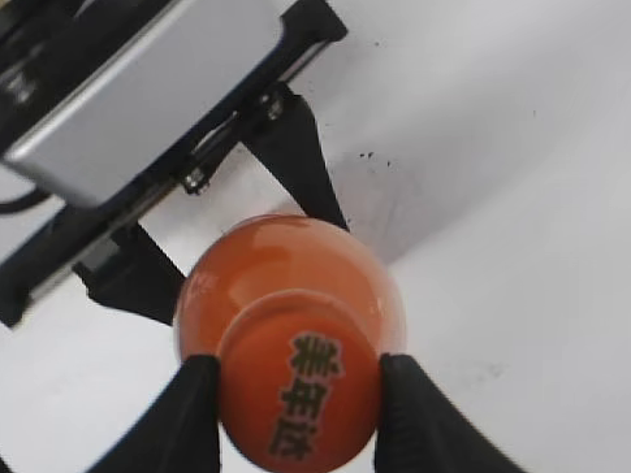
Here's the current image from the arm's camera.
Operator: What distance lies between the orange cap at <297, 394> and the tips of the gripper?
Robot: 1.3 cm
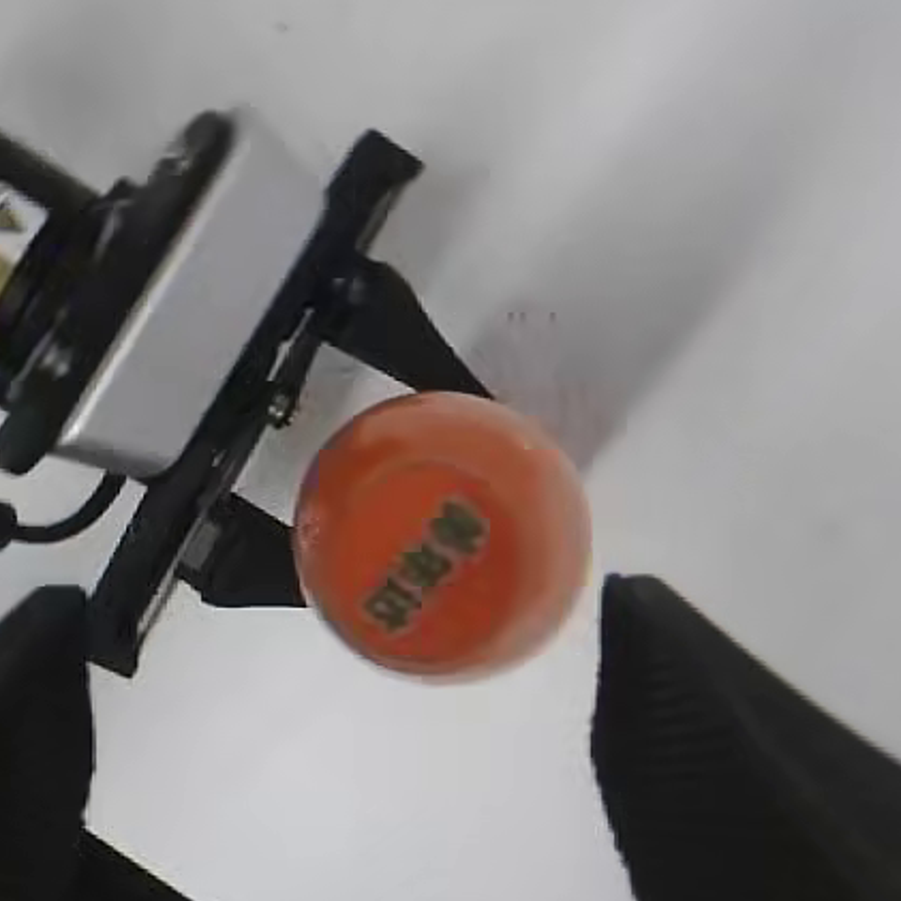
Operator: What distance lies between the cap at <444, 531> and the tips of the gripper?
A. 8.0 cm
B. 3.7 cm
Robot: B.
